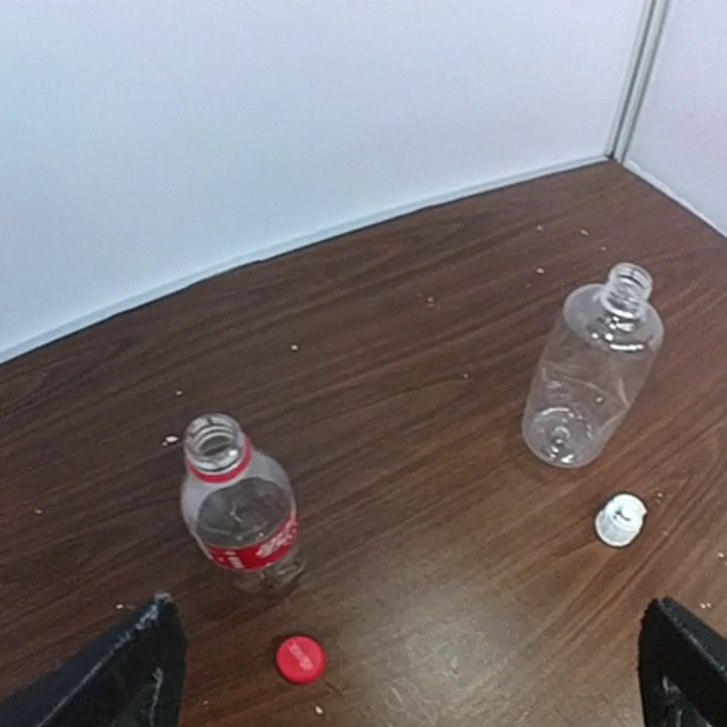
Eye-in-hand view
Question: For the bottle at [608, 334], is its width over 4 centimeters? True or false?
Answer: true

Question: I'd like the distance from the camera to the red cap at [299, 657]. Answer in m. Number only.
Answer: 0.297

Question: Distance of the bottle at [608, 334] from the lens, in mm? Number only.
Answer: 324

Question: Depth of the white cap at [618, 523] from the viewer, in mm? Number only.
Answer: 361

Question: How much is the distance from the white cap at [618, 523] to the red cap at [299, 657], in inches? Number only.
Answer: 9.3

